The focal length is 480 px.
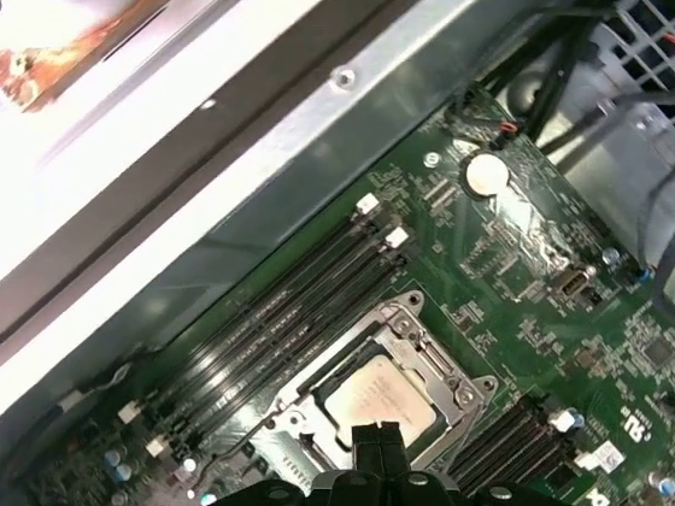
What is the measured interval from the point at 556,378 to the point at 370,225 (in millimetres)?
119

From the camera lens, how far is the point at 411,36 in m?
0.087

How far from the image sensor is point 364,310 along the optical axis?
23.4 cm

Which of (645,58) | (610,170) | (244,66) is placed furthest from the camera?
(610,170)

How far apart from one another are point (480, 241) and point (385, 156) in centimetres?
6.3

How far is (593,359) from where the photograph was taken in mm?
231

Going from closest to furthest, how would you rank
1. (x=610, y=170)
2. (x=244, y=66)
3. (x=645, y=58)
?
(x=244, y=66)
(x=645, y=58)
(x=610, y=170)

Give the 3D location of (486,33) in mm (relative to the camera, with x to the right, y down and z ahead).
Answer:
(56, -83, 179)

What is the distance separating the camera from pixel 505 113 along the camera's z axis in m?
0.235

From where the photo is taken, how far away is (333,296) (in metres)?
0.234

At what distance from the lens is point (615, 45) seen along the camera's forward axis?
0.764 ft

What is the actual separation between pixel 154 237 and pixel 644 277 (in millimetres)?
233

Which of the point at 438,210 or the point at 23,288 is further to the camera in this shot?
the point at 438,210

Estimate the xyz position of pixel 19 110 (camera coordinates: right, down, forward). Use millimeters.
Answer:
(-171, -77, 260)

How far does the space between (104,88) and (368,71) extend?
23.0 centimetres

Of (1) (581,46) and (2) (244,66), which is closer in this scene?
(2) (244,66)

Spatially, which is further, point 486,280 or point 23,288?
point 486,280

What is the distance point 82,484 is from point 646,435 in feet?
0.923

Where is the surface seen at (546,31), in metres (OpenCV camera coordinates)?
(0.111, -0.117, 0.249)

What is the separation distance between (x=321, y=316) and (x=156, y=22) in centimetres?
18.6

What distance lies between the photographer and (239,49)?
10.42 inches

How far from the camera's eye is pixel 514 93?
251mm

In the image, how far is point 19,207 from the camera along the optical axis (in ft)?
0.872
